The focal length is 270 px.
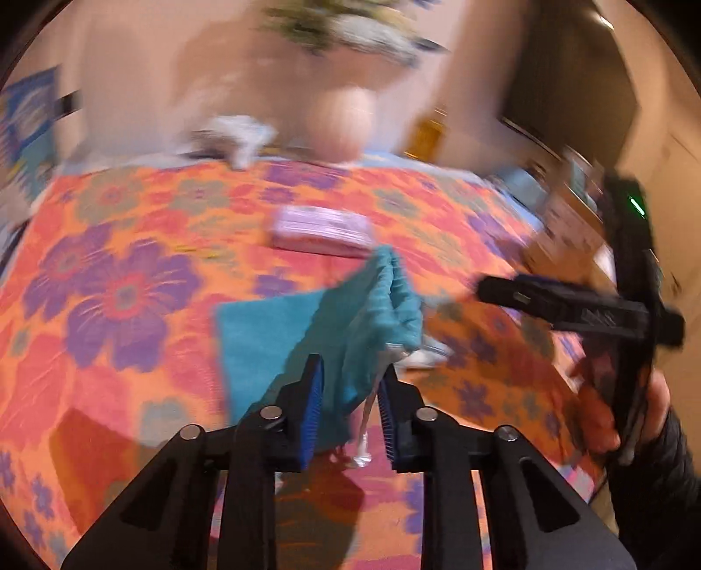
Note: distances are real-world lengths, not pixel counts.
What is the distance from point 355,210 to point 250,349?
0.603 ft

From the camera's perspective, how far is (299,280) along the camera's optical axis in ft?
0.616

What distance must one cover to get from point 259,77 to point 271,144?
11.8cm

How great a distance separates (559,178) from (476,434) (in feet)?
2.094

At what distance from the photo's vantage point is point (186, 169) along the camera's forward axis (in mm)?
258

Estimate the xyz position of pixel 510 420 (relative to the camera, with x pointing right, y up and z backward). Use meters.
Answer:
(0.112, -0.088, -0.146)

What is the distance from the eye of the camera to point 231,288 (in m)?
0.168

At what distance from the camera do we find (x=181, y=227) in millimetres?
194

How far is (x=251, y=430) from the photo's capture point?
6.7cm

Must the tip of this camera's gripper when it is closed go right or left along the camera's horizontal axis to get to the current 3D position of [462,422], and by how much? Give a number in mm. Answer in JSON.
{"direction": "right", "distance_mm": 70}

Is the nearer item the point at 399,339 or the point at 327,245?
the point at 399,339

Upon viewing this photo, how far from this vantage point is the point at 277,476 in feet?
0.334

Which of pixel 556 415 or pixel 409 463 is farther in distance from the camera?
pixel 556 415

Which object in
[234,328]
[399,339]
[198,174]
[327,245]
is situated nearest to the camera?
[399,339]

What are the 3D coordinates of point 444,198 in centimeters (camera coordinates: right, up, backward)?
(14.0, 13.5, -35.4)

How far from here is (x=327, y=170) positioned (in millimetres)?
321

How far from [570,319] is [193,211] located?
0.970ft

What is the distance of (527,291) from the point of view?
0.419 feet

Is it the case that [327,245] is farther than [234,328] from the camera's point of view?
Yes

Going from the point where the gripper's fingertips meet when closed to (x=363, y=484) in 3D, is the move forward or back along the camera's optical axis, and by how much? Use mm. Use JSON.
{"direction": "back", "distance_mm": 23}

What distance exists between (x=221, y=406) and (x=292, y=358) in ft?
0.159

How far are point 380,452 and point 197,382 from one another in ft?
0.336

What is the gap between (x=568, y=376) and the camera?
0.607ft

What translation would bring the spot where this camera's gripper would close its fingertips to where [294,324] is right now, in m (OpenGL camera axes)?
(-0.032, 0.016, -0.029)

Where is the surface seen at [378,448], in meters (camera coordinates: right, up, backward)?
(0.016, -0.081, -0.123)

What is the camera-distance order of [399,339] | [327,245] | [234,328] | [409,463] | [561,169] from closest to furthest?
[409,463] < [399,339] < [234,328] < [327,245] < [561,169]

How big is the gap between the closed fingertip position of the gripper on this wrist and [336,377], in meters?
0.011
